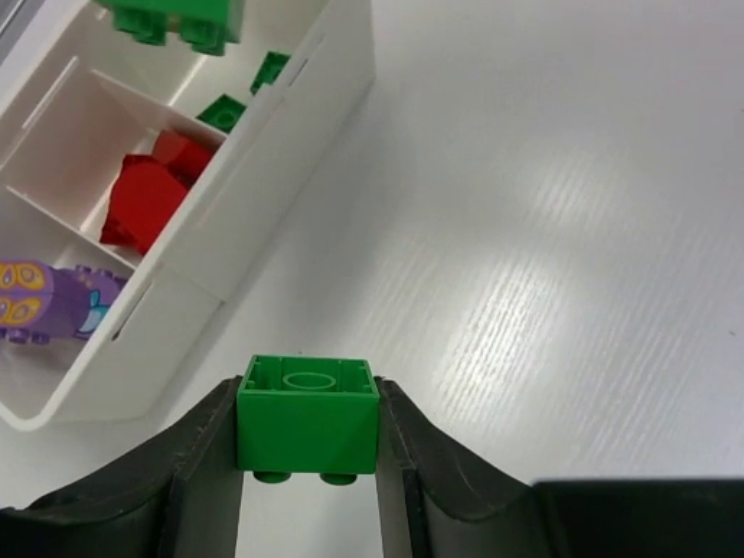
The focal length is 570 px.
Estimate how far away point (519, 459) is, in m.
0.291
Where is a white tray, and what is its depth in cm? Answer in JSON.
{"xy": [28, 192], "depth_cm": 34.0}
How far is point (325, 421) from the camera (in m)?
0.125
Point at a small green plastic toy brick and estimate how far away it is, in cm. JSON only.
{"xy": [306, 410], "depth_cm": 12.5}
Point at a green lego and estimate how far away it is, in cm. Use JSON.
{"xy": [204, 6], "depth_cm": 12.8}
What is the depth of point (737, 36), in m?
0.324
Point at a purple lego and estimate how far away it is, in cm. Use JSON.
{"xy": [33, 302], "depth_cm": 30.0}
